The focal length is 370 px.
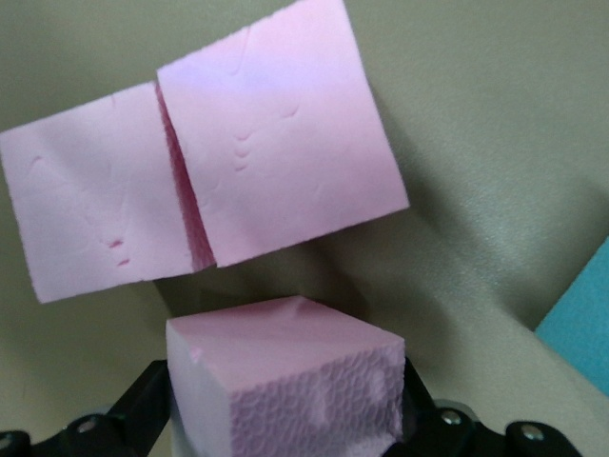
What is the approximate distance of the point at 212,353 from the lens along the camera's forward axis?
0.112 meters

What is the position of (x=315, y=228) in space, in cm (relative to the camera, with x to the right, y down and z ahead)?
(0.2, -0.1, 10.3)

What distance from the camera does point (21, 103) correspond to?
18.8 cm

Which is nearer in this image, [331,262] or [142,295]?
[331,262]

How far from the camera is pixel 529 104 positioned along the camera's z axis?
0.138 meters

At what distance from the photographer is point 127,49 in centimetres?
17.2

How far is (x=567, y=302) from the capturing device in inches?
5.18

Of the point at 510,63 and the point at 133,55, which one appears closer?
the point at 510,63

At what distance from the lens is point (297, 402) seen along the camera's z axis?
99 mm

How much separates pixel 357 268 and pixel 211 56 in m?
0.098

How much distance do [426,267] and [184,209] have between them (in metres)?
0.098

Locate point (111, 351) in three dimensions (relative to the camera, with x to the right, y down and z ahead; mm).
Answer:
(-101, 63, 189)

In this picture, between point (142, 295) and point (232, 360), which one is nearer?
point (232, 360)

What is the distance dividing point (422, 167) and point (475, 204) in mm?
25

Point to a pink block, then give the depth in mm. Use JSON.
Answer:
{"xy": [285, 387], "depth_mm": 97}

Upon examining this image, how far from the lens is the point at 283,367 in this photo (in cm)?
10.2

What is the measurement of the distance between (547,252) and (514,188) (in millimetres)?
28

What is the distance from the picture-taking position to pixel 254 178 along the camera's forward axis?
104mm
